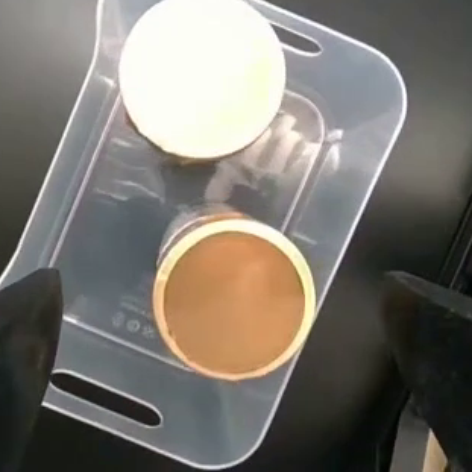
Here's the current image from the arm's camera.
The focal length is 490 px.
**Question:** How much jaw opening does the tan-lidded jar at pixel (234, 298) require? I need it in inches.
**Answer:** 2.2 in.

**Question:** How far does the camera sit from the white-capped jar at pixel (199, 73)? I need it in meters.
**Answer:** 0.163 m.

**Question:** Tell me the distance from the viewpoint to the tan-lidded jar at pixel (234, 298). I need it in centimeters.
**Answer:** 17.1 cm.

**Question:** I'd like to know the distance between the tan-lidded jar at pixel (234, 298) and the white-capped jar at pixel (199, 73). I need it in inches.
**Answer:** 3.0 in.

